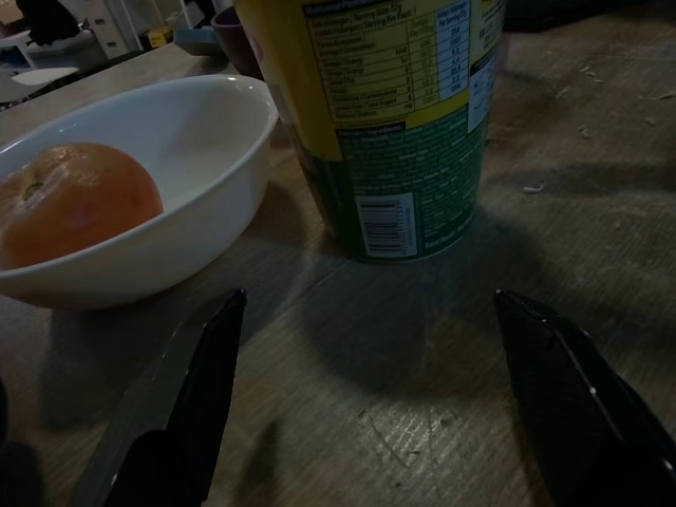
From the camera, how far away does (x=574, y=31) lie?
0.33 m

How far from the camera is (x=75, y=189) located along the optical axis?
0.528 feet

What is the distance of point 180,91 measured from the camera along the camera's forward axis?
0.25 m

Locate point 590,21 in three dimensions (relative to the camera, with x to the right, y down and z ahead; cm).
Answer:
(20.5, -19.5, 33.7)

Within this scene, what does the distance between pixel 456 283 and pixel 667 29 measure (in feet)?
0.94

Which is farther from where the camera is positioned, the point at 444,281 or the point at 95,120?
the point at 95,120

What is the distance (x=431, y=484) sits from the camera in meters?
0.11

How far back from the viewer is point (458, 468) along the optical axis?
116 mm

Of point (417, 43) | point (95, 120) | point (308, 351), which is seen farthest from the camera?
point (95, 120)

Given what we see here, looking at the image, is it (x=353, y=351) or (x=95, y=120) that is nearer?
(x=353, y=351)

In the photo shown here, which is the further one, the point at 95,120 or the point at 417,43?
the point at 95,120

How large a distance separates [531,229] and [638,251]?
0.125 ft

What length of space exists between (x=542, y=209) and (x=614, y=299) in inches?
2.11

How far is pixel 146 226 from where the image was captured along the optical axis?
141mm

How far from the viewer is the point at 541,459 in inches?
3.23

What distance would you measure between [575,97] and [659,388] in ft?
0.64

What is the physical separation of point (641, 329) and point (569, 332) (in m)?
0.08

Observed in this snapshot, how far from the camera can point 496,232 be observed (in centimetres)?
17.8

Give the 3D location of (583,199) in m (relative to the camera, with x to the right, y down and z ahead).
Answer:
(0.107, -0.027, 0.183)

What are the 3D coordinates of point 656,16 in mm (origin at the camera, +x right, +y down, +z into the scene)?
(240, -185, 315)

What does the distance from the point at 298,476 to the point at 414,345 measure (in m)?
0.06

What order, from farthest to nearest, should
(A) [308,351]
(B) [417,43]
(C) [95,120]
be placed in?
1. (C) [95,120]
2. (A) [308,351]
3. (B) [417,43]

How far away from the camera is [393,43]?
11.1 cm
